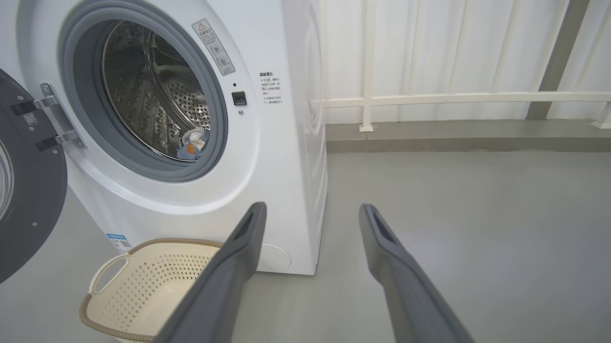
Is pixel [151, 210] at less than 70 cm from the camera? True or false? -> True
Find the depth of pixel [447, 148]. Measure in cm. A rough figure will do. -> 112
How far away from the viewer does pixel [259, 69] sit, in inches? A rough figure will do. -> 13
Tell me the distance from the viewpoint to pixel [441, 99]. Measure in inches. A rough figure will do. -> 42
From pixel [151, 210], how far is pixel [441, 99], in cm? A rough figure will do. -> 119
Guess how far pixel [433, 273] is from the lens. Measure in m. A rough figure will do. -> 0.55
